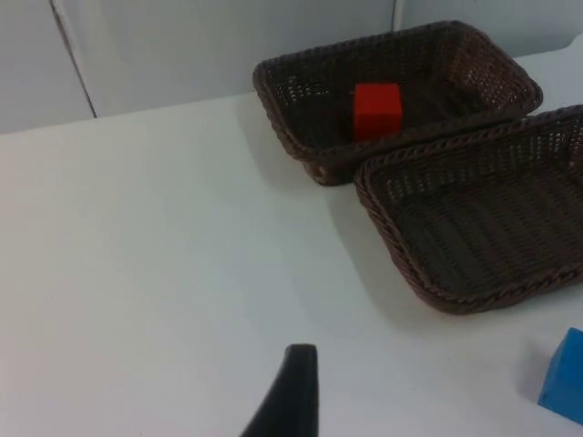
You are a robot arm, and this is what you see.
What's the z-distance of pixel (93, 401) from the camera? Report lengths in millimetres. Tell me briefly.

The estimated depth of pixel (93, 401) from the camera is 467 mm.

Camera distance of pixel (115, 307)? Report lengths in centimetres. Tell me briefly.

The depth of pixel (115, 307) is 52.9 cm.

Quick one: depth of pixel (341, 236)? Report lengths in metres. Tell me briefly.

The z-distance from the camera to pixel (341, 236) is 0.576 m.

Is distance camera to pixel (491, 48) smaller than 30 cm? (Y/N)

N

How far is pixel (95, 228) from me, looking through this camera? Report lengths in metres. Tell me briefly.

Looking through the camera, pixel (95, 228) is about 0.598 m away.

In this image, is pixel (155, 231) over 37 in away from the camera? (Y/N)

N

